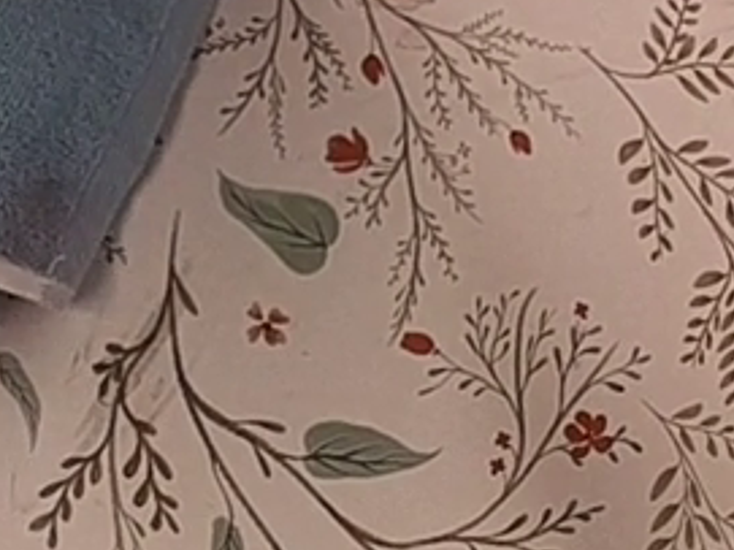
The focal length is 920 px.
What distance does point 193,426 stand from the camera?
220 millimetres

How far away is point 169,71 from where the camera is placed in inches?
8.67

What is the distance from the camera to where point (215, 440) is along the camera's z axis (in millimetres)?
220

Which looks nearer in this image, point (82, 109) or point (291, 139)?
point (82, 109)

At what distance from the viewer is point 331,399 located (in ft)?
0.741

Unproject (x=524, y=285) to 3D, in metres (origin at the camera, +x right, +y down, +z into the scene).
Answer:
(0.041, 0.003, 0.238)

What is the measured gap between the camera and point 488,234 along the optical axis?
23.9 centimetres

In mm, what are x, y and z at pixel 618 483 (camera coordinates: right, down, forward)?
(65, 55, 232)

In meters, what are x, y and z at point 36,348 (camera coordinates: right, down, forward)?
(-0.081, 0.019, 0.218)

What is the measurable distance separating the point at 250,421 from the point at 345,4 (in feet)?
0.373

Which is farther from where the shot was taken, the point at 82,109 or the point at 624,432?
the point at 624,432

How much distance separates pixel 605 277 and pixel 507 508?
6.6cm

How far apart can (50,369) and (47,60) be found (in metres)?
0.075

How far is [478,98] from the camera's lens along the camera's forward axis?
245 millimetres

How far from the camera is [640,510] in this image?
0.232m

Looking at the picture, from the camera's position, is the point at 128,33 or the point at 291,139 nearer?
the point at 128,33

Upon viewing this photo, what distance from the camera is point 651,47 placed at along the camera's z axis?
0.837 feet

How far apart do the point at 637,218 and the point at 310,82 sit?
0.316 ft

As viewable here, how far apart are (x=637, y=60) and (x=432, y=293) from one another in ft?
0.303

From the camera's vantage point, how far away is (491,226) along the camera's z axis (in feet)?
0.784

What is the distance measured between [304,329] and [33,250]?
6.9 centimetres
